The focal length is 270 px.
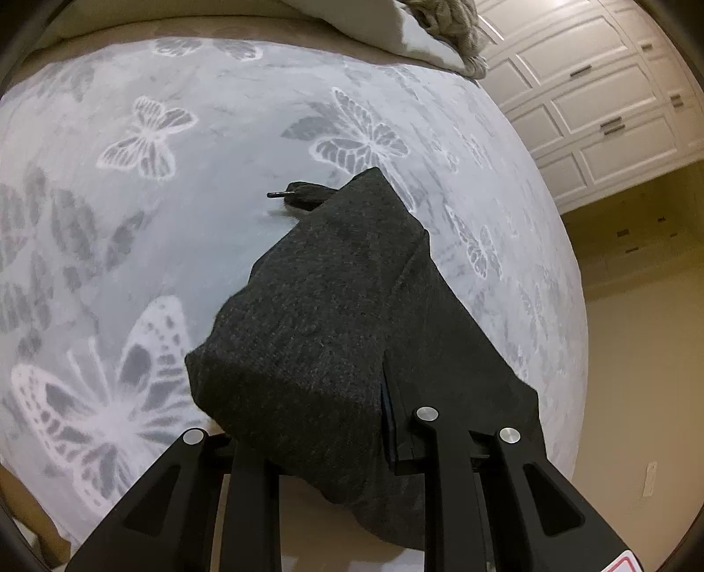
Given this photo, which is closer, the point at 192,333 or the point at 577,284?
the point at 192,333

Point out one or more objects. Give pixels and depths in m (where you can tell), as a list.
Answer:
- pants (317,317)
- bed (185,229): 0.113 m

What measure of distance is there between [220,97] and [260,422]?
0.660 ft

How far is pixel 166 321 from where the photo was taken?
0.326 ft

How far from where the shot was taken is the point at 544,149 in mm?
1450

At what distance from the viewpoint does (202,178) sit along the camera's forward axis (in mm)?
123

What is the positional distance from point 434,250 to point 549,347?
38.0 cm

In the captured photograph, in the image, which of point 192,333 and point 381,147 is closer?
point 192,333

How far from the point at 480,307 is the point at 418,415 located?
0.222 metres

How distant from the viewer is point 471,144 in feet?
1.409

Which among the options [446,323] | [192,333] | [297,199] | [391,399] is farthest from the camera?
[446,323]

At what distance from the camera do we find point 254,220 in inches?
5.42

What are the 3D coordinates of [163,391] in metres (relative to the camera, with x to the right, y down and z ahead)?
(-0.081, 0.041, 0.090)

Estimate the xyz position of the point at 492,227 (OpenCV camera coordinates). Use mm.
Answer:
(203, -99, 352)

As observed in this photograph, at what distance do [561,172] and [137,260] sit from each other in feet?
7.745

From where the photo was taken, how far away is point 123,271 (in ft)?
0.299

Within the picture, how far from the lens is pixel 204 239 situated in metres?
0.118

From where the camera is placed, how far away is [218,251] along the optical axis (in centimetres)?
12.2
